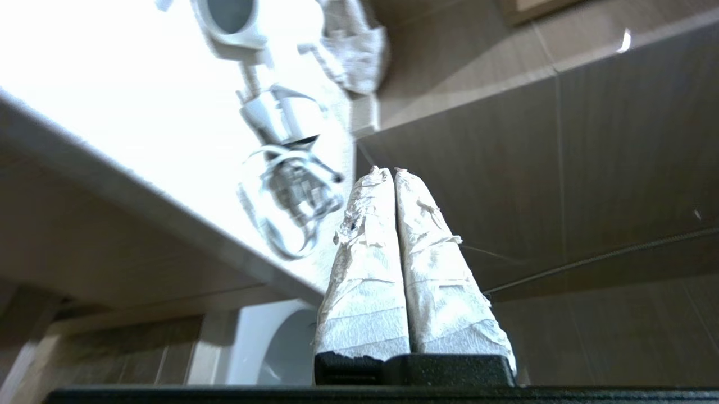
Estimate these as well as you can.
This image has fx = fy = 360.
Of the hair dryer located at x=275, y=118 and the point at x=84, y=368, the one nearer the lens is the hair dryer located at x=275, y=118.
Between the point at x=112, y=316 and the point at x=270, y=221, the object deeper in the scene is the point at x=112, y=316.
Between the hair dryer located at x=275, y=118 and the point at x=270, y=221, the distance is 11 cm.
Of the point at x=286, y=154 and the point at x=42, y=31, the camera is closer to the point at x=42, y=31.
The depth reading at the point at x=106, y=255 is 35 cm.
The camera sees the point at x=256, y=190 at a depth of 34 cm.
